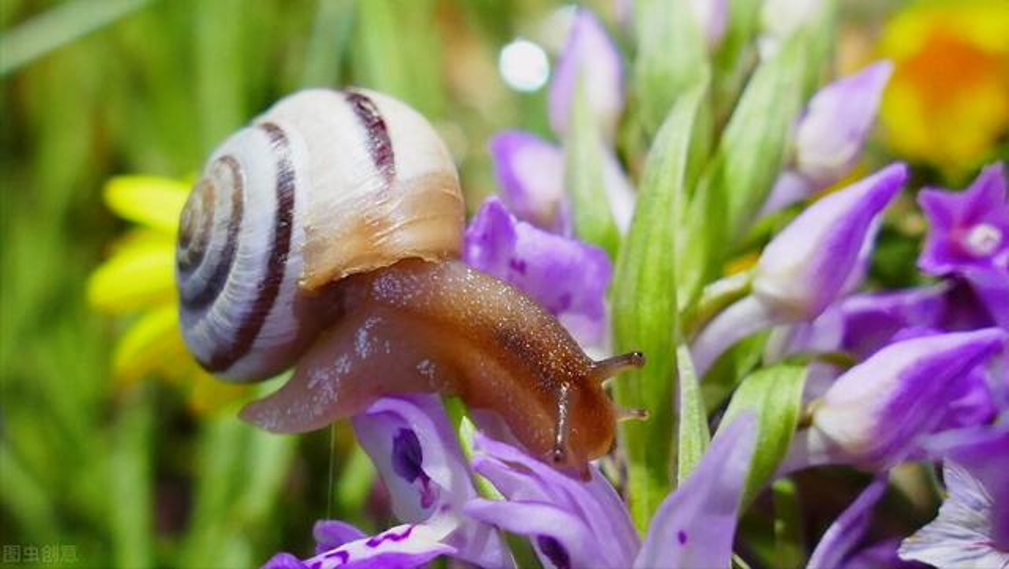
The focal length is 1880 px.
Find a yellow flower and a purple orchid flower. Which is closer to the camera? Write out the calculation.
Yellow flower: pixel (150, 292), depth: about 12.3 cm
Purple orchid flower: pixel (806, 264), depth: about 9.2 cm
Comparison: 9.2 < 12.3
Answer: purple orchid flower
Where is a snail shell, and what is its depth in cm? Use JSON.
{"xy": [306, 223], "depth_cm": 9.3}
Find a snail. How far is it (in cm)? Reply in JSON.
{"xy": [368, 282], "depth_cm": 9.5}
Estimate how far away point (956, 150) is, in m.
0.149
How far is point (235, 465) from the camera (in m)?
0.128
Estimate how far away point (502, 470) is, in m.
0.082
